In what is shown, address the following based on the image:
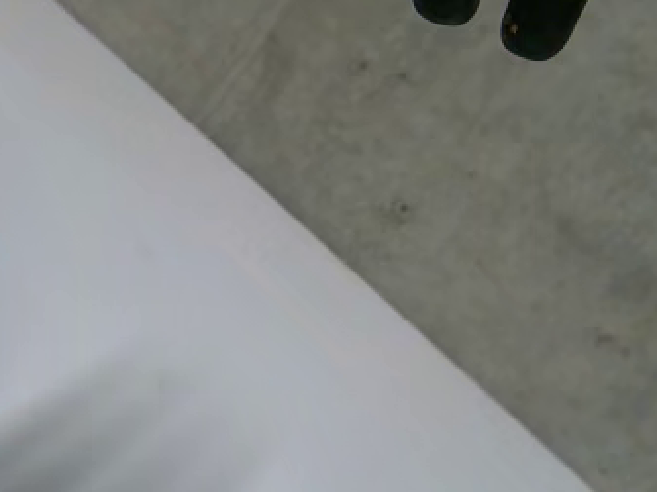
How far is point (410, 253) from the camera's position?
72.9 centimetres

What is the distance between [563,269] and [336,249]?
199 mm

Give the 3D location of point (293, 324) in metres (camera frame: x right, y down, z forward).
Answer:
(-0.027, 0.058, 0.579)

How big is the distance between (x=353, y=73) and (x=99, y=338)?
39.1 centimetres

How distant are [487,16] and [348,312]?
0.273 metres

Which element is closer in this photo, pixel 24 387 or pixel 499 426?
pixel 24 387

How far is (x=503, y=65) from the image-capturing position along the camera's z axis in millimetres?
672

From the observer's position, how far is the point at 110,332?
42.4 cm

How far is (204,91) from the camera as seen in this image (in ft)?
2.479

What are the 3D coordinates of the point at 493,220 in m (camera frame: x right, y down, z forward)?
(0.140, -0.023, 0.701)

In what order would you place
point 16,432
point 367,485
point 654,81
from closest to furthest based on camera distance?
point 16,432 → point 367,485 → point 654,81

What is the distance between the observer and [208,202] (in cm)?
65.4

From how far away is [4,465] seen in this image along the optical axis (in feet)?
1.028

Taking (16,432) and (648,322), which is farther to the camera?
(648,322)

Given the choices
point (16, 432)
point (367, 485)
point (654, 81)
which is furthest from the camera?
point (654, 81)

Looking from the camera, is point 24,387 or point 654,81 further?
point 654,81

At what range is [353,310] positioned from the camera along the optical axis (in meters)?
0.678

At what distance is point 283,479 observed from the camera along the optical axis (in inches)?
16.86

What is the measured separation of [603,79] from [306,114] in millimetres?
251

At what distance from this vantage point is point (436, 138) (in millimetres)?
701

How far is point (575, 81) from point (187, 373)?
0.410 m

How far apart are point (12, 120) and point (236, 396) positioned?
27.0 centimetres

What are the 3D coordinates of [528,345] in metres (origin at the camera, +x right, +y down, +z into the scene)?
(0.173, 0.088, 0.715)
